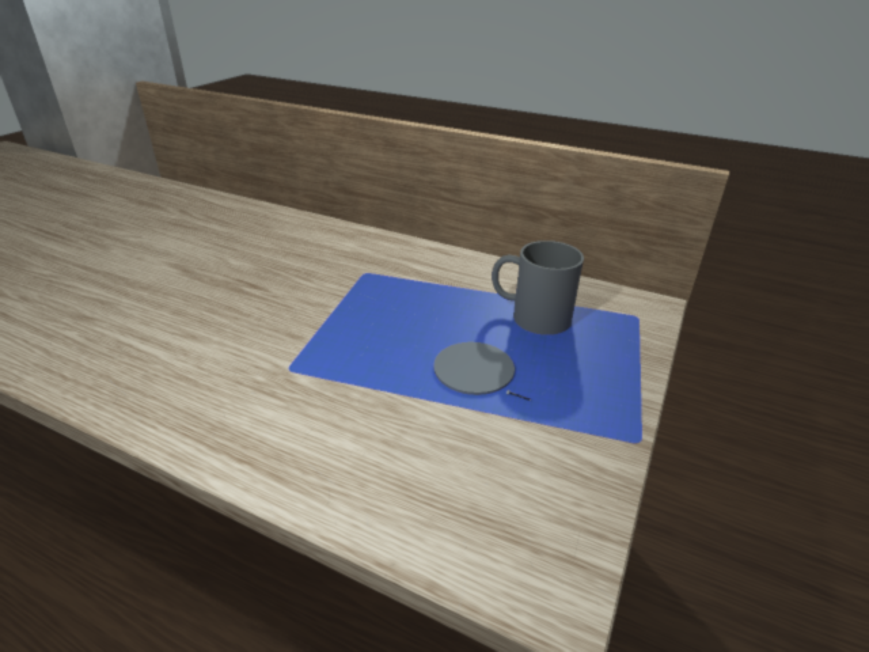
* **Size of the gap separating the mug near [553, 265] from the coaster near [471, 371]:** 6.2 cm
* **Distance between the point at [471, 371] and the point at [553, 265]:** 20.4 cm
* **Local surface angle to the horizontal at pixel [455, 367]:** 0 degrees
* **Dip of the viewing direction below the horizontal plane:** 35 degrees
